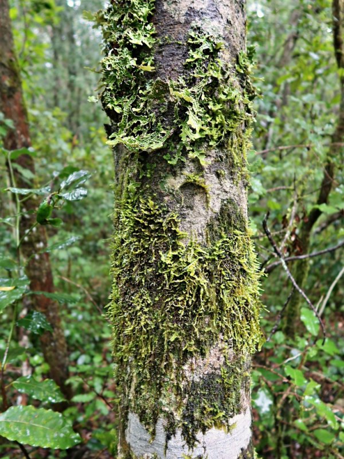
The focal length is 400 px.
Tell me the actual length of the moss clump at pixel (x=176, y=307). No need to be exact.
About 23 centimeters
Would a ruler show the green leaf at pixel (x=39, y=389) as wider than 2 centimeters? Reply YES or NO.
YES
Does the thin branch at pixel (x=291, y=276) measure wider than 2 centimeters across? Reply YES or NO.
NO
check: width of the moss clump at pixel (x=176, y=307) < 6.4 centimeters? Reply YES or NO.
NO
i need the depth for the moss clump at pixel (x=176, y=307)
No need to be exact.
About 42 centimeters
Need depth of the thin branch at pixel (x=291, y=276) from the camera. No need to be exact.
About 61 centimeters
